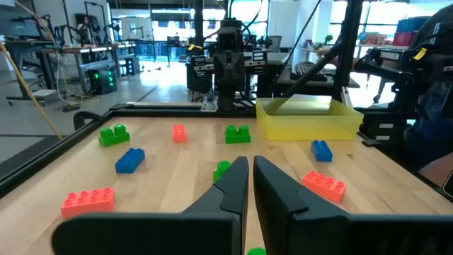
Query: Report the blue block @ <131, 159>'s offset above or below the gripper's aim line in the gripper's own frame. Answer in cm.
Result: Down 15 cm
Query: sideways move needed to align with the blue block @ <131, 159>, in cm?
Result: Left 20 cm
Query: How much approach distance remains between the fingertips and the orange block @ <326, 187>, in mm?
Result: 220 mm
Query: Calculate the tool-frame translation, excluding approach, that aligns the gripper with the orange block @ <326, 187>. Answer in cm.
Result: Right 15 cm / down 16 cm
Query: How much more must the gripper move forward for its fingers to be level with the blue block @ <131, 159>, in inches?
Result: 12 in
